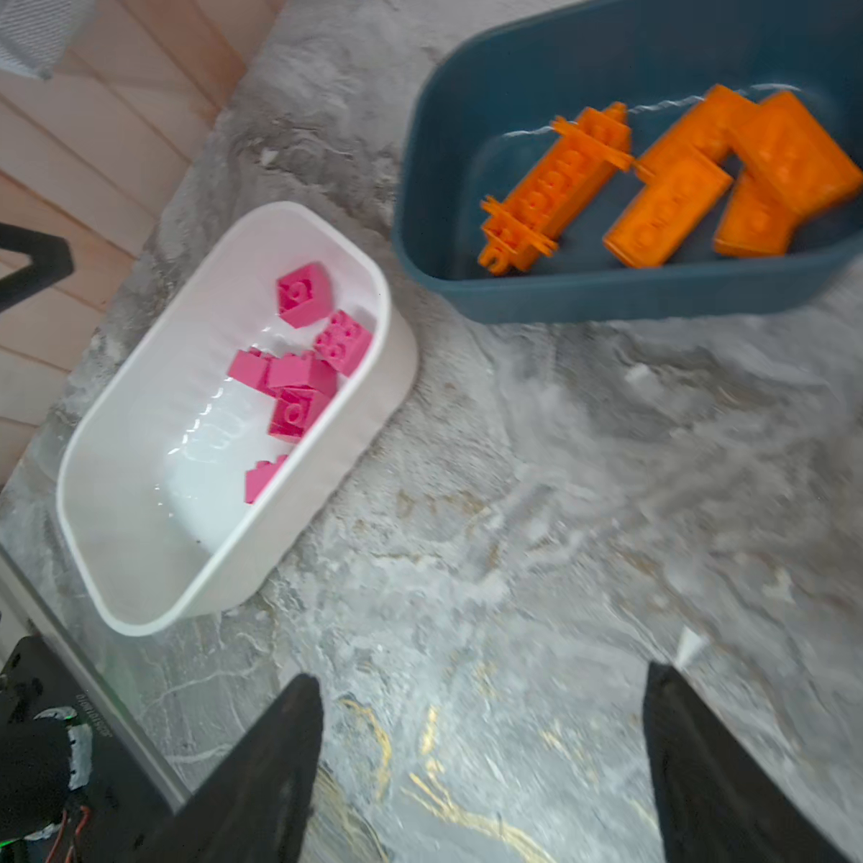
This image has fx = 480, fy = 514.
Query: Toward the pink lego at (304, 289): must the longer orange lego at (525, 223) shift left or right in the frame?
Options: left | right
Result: left
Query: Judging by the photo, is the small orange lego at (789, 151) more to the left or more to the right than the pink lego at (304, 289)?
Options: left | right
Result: right
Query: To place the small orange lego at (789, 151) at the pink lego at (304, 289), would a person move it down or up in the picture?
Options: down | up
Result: down
